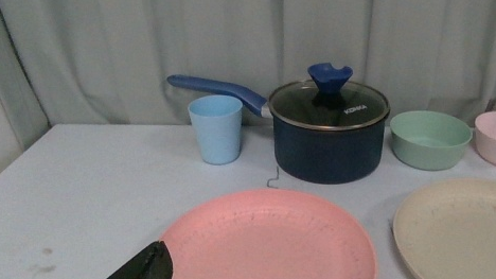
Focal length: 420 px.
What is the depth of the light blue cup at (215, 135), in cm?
63.3
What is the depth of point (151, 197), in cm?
55.3
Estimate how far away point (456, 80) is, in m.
0.68
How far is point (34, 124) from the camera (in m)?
0.68
